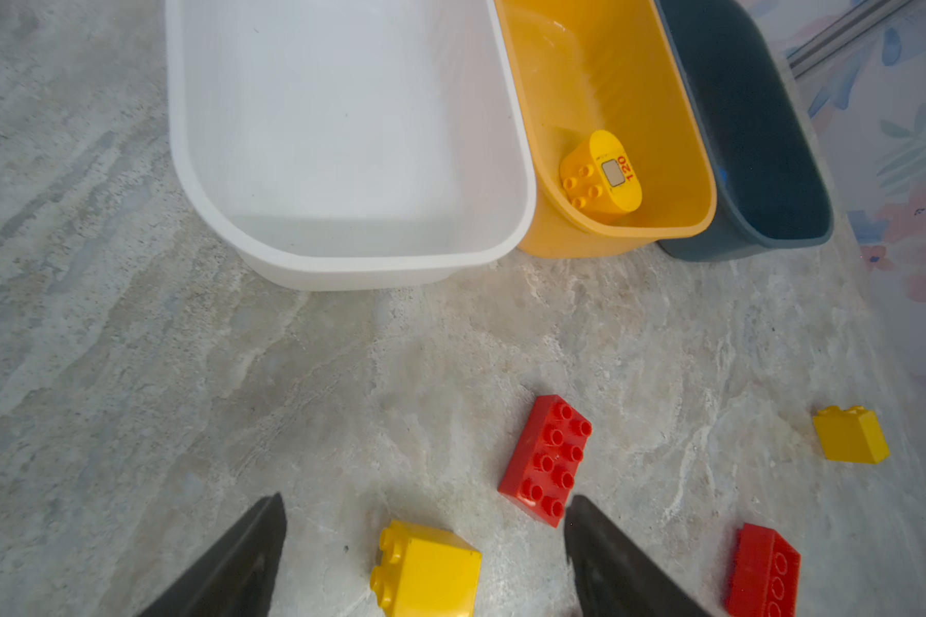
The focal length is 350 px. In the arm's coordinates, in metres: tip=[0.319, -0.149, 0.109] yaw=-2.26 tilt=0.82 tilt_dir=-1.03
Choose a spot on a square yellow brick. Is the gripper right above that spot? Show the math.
Square yellow brick: pixel (427, 575)
Spot straight below the gripper: (357, 474)
Error right in the image ≈ 0.027 m
Error up in the image ≈ -0.036 m
Image right, in the arm's axes = (cos(yaw), sin(yaw)) = (cos(-2.26), sin(-2.26)) = (-0.636, -0.772)
Image up, in the arm's axes = (-sin(yaw), cos(yaw)) = (0.772, -0.636)
Move = error right × image right + error up × image up = 0.027 × (-0.636, -0.772) + (-0.036) × (0.772, -0.636) = (-0.045, 0.002) m
New position = tip + move = (0.319, -0.149) + (-0.045, 0.002) = (0.274, -0.147) m
Length of the move = √((-0.045)² + 0.002²) = 0.045 m
Lined up (within 0.02 m)? 0.045 ≥ 0.02, so no
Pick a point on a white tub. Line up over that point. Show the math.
White tub: pixel (351, 155)
Spot straight below the gripper: (357, 474)
Error right in the image ≈ -0.016 m
Error up in the image ≈ 0.178 m
Image right, in the arm's axes = (cos(yaw), sin(yaw)) = (cos(-2.26), sin(-2.26)) = (-0.636, -0.772)
Image up, in the arm's axes = (-sin(yaw), cos(yaw)) = (0.772, -0.636)
Move = error right × image right + error up × image up = -0.016 × (-0.636, -0.772) + 0.178 × (0.772, -0.636) = (0.148, -0.101) m
New position = tip + move = (0.319, -0.149) + (0.148, -0.101) = (0.467, -0.250) m
Length of the move = √(0.148² + (-0.101)²) = 0.179 m
Lined up before moving (within 0.02 m)? 0.179 ≥ 0.02, so no
